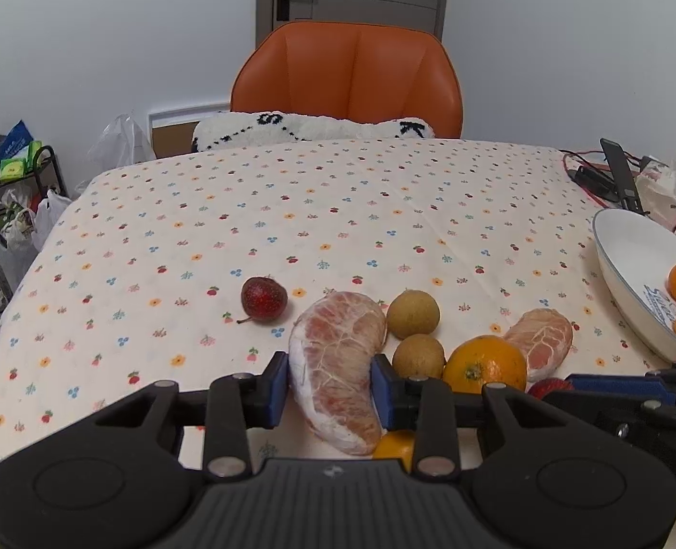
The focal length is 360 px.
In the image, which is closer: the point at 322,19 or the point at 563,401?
the point at 563,401

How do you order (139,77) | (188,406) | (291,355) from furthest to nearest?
(139,77) > (291,355) > (188,406)

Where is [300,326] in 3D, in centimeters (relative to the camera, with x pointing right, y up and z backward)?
(-1.7, -2.4, -16.3)

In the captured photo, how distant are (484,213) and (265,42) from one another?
0.637m

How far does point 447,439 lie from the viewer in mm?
69

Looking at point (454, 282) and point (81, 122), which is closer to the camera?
point (454, 282)

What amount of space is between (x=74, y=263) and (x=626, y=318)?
41.1cm

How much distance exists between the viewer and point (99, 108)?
1191 millimetres

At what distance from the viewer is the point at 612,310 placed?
21.3cm

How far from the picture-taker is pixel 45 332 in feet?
0.542

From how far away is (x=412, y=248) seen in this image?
0.821ft

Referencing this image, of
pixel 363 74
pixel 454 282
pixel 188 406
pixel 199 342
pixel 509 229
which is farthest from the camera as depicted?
pixel 363 74

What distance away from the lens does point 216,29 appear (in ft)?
3.838

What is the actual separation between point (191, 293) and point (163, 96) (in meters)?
1.489

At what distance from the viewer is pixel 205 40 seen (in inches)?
46.68

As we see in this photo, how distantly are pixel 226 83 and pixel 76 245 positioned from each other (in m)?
1.400

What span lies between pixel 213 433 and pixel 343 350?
93mm

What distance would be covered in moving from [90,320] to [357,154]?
31.6 centimetres

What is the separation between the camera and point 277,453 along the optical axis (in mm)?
135

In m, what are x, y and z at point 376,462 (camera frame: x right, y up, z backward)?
(0.007, -0.035, -0.060)

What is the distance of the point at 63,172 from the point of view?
1286mm

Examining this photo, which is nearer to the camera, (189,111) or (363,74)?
(363,74)

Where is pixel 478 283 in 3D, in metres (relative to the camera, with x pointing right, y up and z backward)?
(0.094, -0.006, -0.227)
